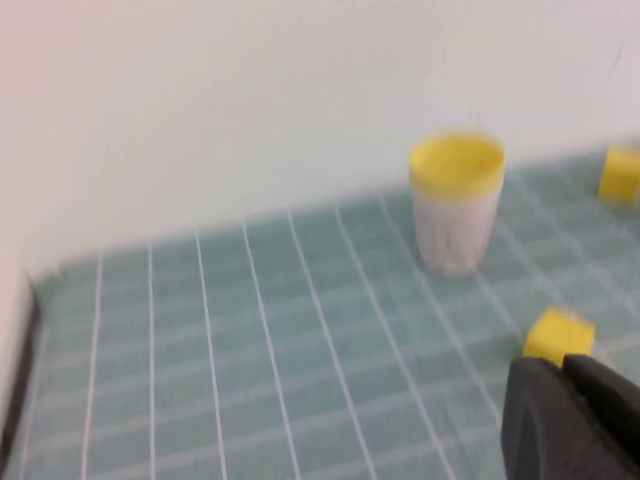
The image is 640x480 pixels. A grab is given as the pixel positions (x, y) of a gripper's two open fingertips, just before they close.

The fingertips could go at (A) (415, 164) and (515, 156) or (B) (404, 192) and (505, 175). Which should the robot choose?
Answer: B

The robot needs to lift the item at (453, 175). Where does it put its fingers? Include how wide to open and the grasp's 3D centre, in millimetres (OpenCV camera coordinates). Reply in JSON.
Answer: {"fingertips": [[403, 184], [509, 185]], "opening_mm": 90, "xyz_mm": [116, -54, 532]}

